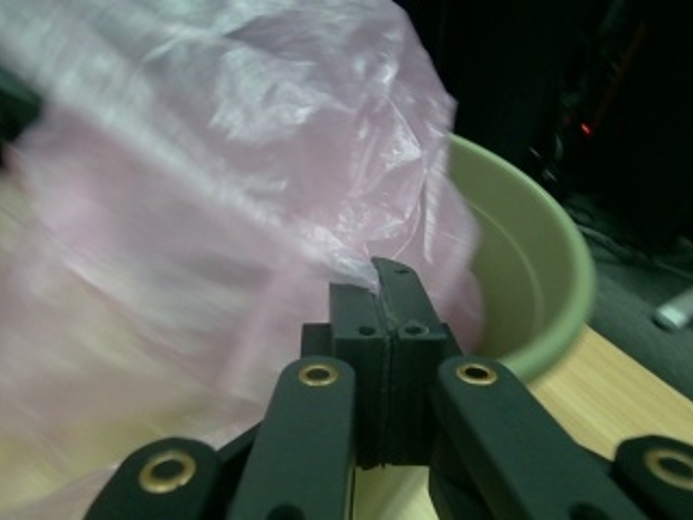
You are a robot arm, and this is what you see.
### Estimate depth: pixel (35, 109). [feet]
0.5 feet

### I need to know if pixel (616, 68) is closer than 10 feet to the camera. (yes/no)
yes

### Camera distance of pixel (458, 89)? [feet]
5.0 feet

